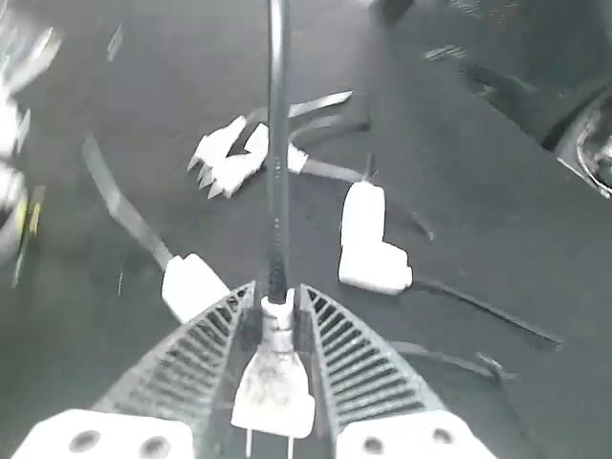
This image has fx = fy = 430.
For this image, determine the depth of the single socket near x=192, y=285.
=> 29.0 cm
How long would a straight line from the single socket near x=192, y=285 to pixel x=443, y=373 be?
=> 19.0 cm
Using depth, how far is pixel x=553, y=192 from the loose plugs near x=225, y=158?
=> 30.4 cm
